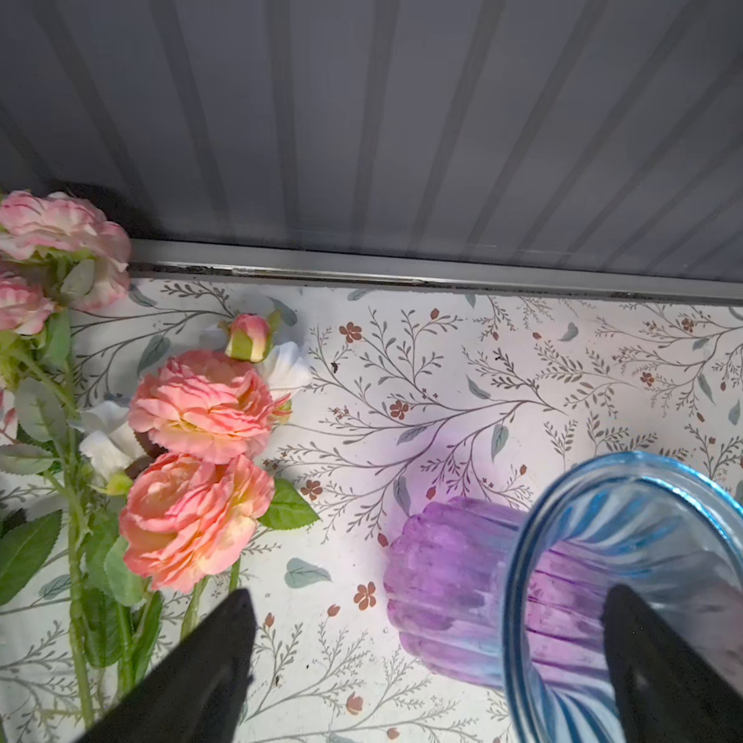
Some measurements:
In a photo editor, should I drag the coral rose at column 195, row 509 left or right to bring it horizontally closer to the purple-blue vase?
Right
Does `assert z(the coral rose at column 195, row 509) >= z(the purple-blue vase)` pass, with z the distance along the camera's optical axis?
Yes
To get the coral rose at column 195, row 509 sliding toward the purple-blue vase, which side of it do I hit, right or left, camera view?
Left
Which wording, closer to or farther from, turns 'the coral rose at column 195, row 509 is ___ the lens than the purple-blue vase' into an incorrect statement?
Closer to
